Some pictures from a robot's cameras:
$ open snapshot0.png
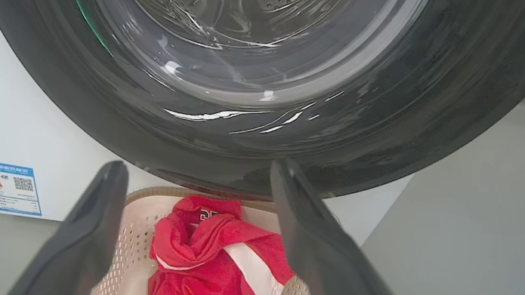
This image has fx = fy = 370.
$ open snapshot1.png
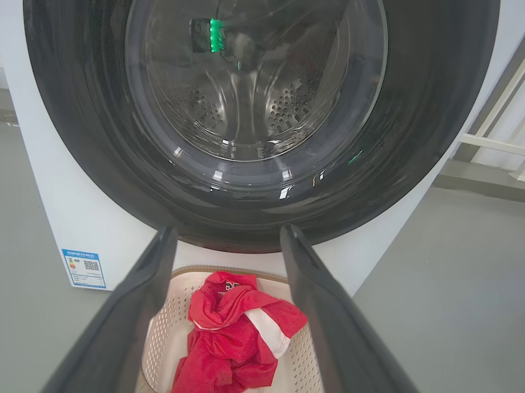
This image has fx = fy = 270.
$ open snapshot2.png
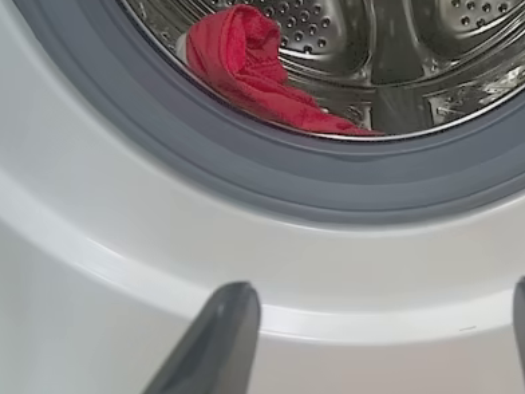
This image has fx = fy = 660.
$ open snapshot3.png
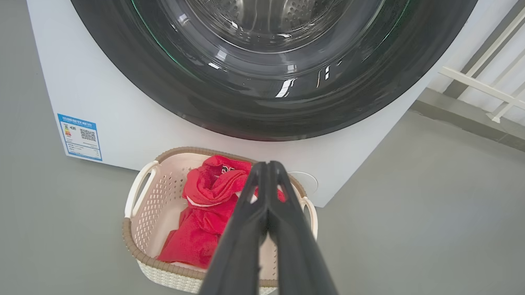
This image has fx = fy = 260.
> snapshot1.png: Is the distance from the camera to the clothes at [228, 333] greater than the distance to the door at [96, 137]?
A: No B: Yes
B: Yes
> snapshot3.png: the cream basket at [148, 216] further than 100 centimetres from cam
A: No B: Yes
A: No
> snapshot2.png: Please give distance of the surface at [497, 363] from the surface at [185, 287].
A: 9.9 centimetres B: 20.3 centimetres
B: 20.3 centimetres
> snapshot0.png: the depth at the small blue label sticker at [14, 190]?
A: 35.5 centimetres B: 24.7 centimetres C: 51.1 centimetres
C: 51.1 centimetres
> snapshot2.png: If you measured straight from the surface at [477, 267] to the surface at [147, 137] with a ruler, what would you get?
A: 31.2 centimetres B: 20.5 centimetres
B: 20.5 centimetres
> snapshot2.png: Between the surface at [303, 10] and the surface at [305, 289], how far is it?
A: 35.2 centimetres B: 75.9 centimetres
A: 35.2 centimetres
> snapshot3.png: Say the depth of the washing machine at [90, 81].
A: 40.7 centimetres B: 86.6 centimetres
A: 40.7 centimetres
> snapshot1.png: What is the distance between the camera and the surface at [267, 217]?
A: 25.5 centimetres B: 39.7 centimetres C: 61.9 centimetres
B: 39.7 centimetres
